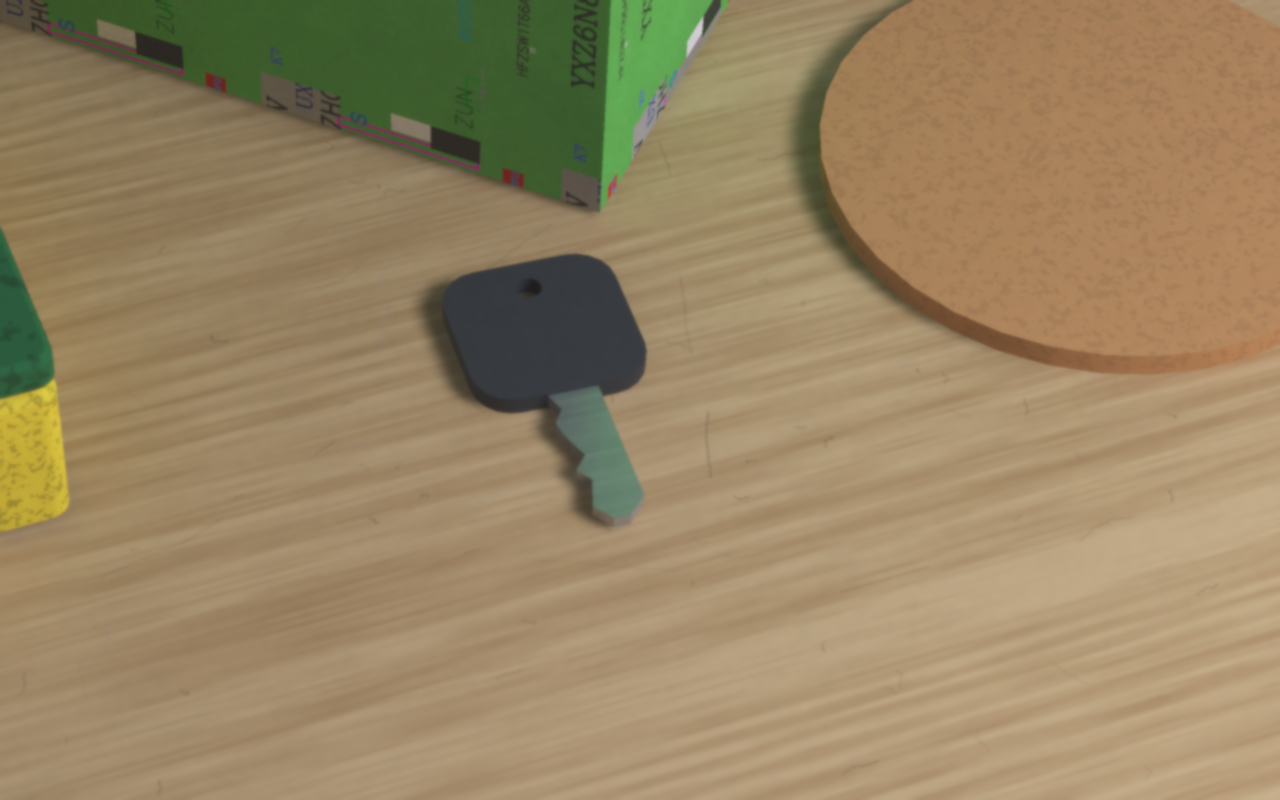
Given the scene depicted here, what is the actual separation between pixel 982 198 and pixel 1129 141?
28 millimetres

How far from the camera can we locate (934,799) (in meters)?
0.469

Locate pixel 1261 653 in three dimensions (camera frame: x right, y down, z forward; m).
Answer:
(0.086, 0.035, 0.489)

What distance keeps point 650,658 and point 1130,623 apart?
6.8cm

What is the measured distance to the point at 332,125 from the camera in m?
0.551

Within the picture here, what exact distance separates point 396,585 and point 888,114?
121 millimetres

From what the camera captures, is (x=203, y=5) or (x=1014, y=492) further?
(x=203, y=5)

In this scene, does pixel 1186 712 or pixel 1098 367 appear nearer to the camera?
pixel 1186 712

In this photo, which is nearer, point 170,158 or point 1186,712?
point 1186,712

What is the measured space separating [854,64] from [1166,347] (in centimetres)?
7.5

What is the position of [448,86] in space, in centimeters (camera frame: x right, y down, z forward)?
(-2.9, -4.8, 53.5)

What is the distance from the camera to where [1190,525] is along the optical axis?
50.4cm

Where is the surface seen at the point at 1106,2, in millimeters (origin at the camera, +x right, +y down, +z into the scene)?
(76, -65, 575)

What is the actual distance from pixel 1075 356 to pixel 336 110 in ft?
0.398

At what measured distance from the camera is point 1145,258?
535 mm

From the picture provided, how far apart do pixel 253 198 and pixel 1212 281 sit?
0.147 m

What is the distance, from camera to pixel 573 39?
51.8cm

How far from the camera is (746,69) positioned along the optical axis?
1.857 feet

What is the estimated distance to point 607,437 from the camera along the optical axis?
1.663 feet

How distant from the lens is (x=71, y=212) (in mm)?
537

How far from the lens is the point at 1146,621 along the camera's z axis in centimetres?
49.1
